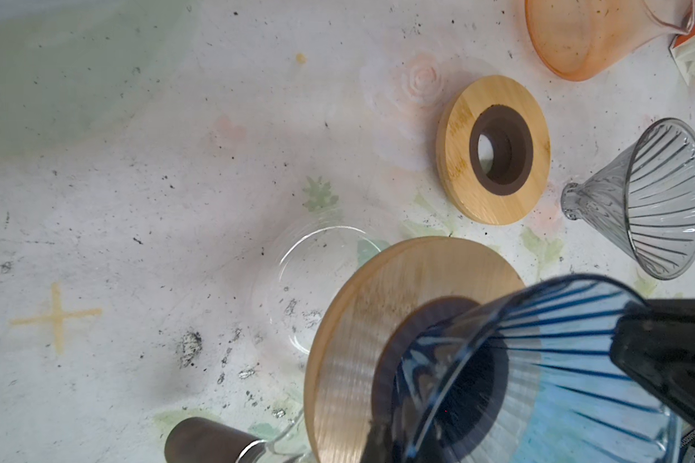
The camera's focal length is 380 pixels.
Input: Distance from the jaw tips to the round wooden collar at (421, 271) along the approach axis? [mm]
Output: 57 mm.
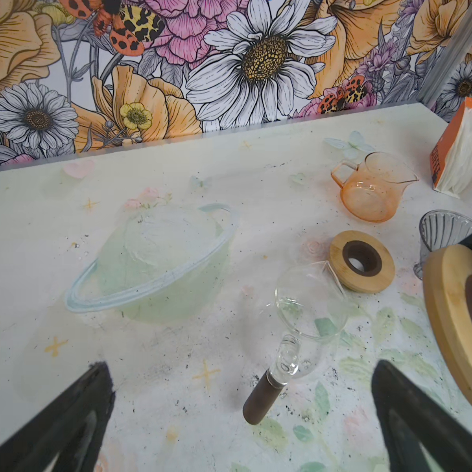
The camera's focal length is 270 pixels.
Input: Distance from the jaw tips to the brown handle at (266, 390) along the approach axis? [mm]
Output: 94 mm.
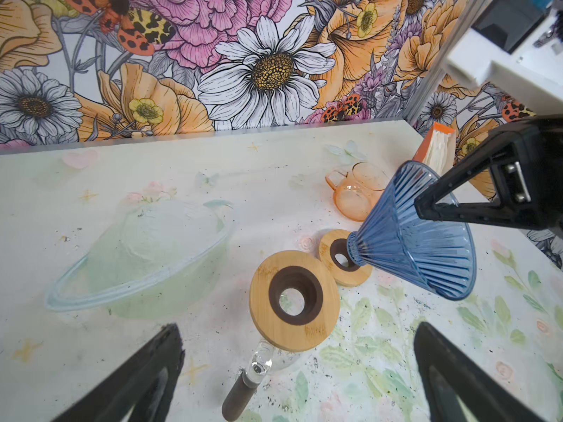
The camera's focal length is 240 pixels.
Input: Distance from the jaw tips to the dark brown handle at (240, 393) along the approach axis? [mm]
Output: 69 mm.
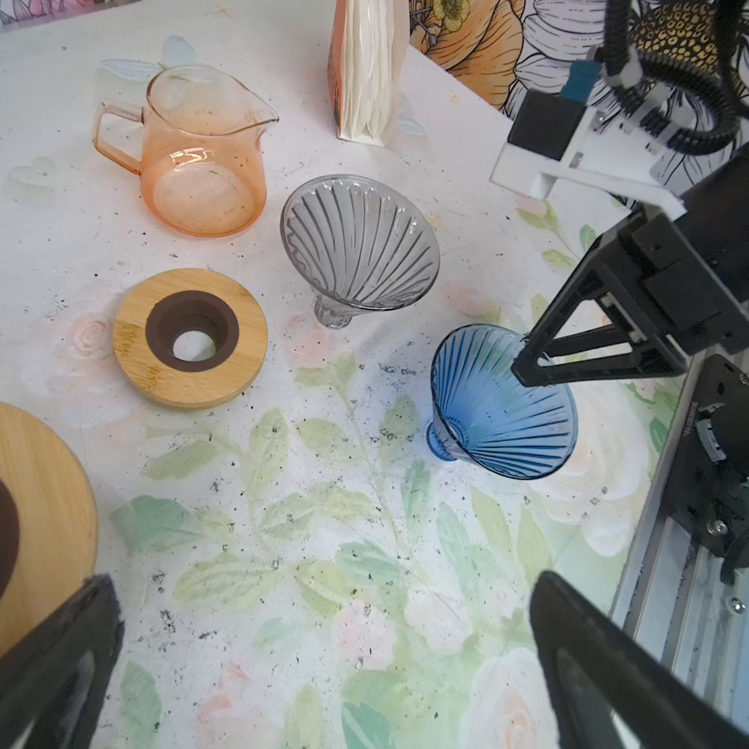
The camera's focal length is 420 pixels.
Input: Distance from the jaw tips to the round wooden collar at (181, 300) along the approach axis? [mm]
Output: 219 mm.
